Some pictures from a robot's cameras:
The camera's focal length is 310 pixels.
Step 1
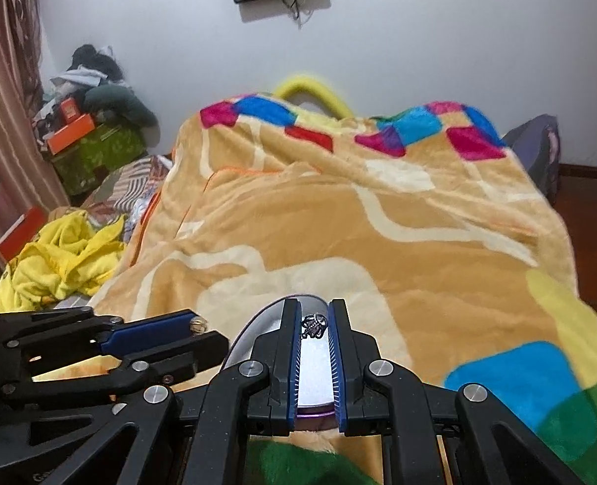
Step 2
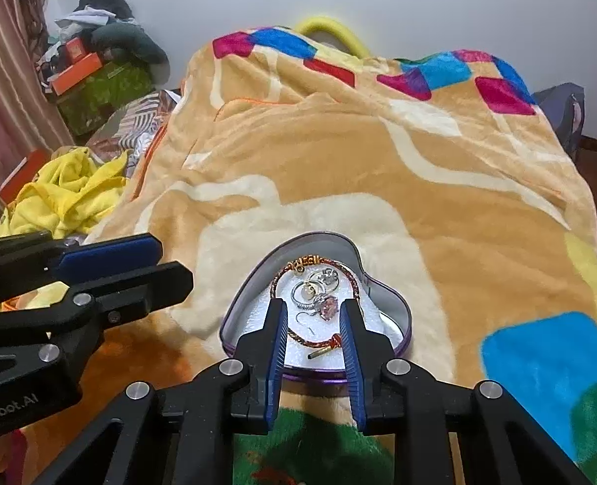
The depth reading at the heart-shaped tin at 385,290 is 0.161 metres.
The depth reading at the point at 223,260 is 0.228 metres.
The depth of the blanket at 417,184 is 0.235 metres.
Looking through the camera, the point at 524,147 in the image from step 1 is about 0.985 metres away.
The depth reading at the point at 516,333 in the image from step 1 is 0.179 metres.
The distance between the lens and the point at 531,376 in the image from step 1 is 0.151 metres.
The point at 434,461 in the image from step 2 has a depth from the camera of 0.045 metres.
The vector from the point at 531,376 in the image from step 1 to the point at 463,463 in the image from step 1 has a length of 0.163 metres.
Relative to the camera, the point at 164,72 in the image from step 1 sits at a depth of 1.356 metres.
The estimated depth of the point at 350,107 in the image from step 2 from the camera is 0.299 metres.
